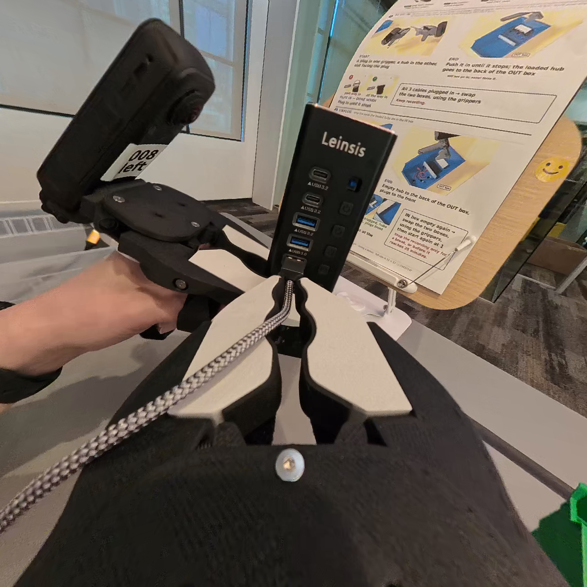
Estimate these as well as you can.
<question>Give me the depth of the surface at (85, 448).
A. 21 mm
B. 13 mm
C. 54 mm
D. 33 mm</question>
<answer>C.</answer>
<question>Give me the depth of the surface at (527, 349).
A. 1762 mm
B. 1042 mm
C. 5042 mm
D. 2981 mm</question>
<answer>A.</answer>
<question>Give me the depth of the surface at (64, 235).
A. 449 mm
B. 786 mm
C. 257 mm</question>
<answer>A.</answer>
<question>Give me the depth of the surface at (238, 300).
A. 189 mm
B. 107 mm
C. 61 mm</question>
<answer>B.</answer>
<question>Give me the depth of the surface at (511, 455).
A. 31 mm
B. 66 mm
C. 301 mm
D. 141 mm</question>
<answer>C.</answer>
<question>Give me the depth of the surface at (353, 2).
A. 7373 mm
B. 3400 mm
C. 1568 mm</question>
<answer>B.</answer>
